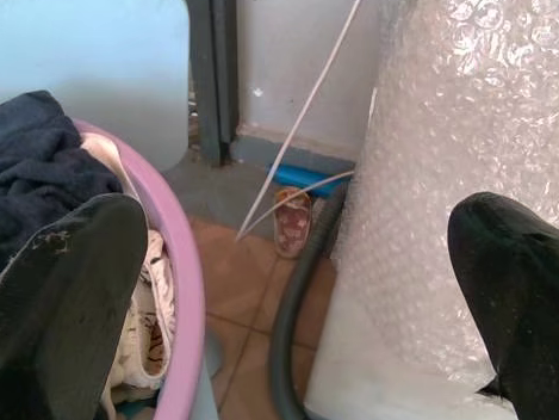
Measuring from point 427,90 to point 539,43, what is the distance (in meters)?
0.055

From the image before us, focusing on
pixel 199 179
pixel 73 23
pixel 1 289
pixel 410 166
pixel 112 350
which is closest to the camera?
pixel 1 289

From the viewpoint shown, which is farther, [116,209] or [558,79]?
[558,79]

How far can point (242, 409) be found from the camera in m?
0.820

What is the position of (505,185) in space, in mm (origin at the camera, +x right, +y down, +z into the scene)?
(107, -12, 228)

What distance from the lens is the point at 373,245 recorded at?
0.326 metres

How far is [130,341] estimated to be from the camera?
243 millimetres

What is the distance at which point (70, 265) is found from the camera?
6.9 cm

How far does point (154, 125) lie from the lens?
1.420 feet

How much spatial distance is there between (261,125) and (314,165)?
145 millimetres

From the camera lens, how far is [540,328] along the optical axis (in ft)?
0.235

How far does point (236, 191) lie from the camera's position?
3.393 ft

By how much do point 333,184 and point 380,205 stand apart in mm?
682

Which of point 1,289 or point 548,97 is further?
point 548,97

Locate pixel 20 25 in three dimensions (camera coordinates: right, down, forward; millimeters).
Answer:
(-191, -136, 345)

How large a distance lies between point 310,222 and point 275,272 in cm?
11.9

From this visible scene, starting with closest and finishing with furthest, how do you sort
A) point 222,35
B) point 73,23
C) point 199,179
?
point 73,23
point 222,35
point 199,179

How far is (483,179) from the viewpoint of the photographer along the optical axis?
233 mm

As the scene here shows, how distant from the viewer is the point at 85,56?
14.67 inches

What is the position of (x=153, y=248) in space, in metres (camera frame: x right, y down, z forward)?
(-0.071, 0.022, 0.272)

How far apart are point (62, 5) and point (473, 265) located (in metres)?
0.357

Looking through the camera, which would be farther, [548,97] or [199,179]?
[199,179]

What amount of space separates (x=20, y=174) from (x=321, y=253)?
72.2cm
